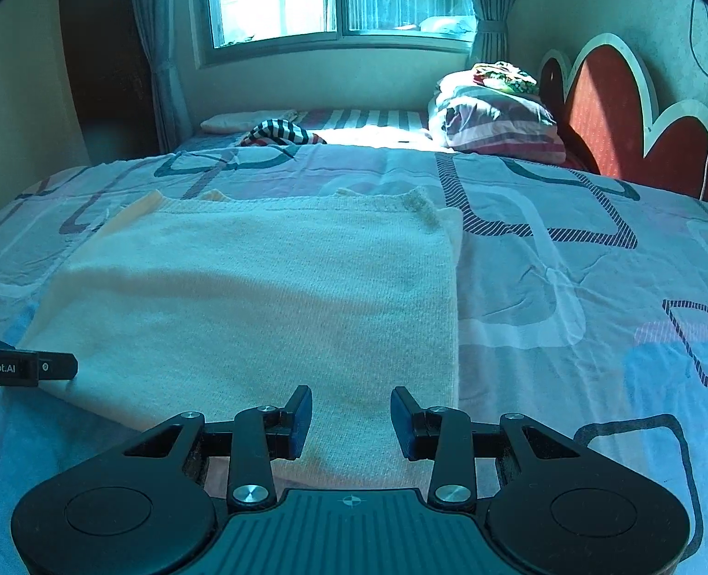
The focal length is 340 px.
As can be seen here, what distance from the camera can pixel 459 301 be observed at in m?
0.249

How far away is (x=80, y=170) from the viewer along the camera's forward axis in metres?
0.591

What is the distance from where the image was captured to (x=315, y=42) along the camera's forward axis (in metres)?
1.609

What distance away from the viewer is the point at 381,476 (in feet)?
0.475

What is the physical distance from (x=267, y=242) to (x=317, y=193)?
0.405ft

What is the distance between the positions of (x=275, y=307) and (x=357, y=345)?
0.064m

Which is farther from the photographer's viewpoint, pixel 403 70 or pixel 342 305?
pixel 403 70

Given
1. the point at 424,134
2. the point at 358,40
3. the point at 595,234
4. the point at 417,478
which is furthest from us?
the point at 358,40

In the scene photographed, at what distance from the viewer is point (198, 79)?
1709mm

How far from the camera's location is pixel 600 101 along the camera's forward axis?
3.092 ft

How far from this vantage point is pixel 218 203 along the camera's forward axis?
0.364 metres

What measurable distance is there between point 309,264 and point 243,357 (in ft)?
0.293

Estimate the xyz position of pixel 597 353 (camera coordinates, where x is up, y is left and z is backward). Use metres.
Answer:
(-0.045, -0.178, -0.202)

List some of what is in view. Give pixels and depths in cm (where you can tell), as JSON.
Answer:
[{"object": "scalloped red headboard", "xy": [629, 121]}, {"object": "window", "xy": [338, 15]}, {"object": "striped pillows", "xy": [495, 126], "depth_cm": 112.2}]

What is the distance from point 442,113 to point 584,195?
1097 mm

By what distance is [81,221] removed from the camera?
395mm

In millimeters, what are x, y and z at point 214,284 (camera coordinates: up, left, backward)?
(3, 104, -243)

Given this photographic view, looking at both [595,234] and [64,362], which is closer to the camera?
[64,362]
